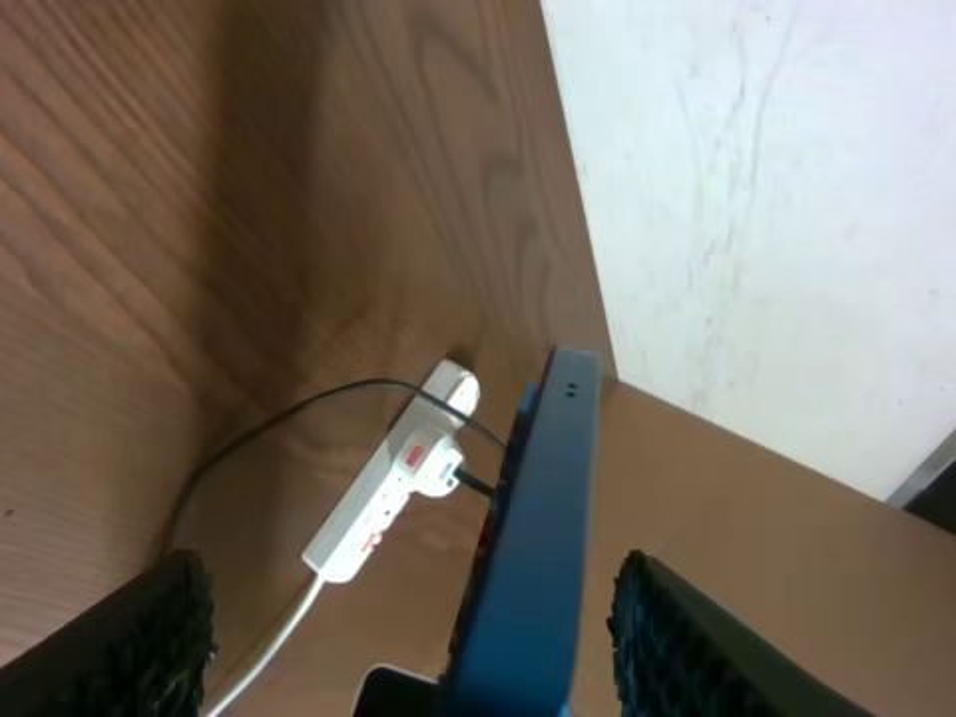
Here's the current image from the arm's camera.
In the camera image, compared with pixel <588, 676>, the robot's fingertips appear higher.
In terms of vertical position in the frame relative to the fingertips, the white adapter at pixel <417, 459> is further up.
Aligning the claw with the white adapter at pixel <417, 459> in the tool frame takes 0.1cm left and 22.4cm down.
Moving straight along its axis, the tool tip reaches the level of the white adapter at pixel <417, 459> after 35.4cm.
